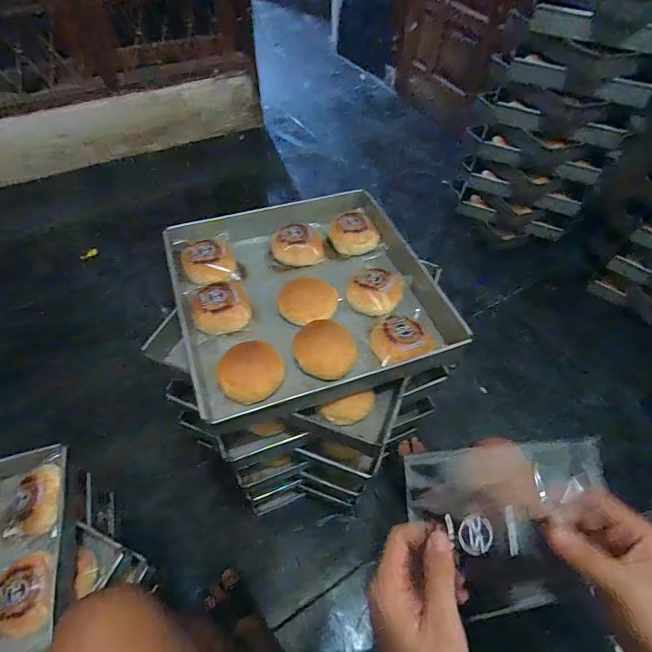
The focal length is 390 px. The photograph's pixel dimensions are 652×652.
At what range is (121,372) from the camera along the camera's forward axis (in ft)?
3.818

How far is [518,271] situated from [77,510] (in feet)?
5.471

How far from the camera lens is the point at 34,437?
1042 millimetres

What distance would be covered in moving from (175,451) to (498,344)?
1113mm

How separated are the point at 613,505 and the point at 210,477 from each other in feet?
2.962

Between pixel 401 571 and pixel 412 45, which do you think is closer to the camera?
pixel 401 571

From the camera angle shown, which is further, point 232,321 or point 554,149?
point 554,149

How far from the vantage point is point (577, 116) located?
121.5 cm

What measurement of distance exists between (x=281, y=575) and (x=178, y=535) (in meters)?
0.256

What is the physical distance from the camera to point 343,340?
0.599 metres

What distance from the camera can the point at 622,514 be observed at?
338 mm

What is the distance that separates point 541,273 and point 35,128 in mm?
2195

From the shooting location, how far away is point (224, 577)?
33.71 inches

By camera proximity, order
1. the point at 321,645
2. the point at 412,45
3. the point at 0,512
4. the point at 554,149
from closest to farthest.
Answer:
1. the point at 0,512
2. the point at 321,645
3. the point at 554,149
4. the point at 412,45

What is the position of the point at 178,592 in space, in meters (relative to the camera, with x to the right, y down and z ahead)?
(-0.319, 0.576, 0.854)

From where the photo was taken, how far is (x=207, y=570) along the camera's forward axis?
0.905 meters

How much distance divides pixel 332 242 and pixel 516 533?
57.7 cm

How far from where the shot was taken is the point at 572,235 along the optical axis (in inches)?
58.22

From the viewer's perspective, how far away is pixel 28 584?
551mm

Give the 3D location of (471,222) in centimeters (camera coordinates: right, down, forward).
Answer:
(62.1, -43.9, 168.1)

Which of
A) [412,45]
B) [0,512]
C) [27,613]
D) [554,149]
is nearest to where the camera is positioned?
[27,613]

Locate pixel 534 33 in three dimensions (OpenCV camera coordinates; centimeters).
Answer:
(64.8, -90.9, 122.7)

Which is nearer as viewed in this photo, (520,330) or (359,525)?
(359,525)
